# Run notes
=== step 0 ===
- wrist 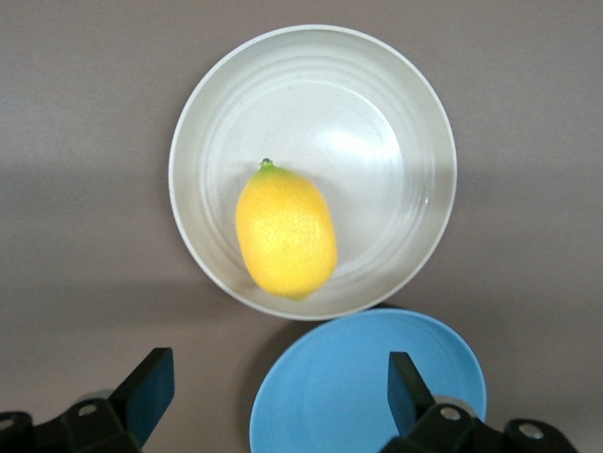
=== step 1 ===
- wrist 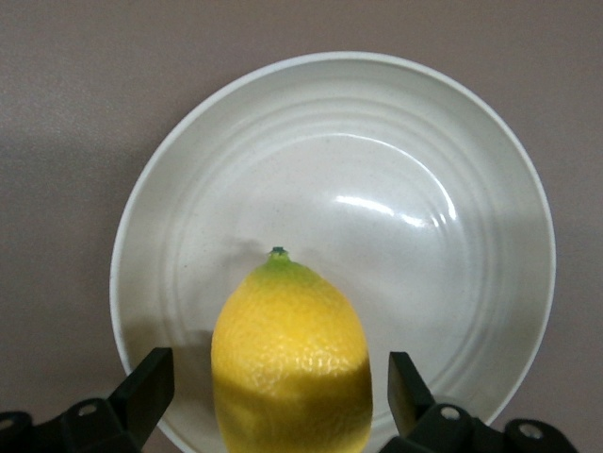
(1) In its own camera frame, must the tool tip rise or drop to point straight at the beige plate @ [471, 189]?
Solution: Up
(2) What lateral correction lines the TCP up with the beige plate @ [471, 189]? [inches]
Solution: Right by 3.5 inches
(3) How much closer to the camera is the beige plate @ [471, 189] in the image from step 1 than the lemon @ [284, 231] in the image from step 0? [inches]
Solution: 1.5 inches
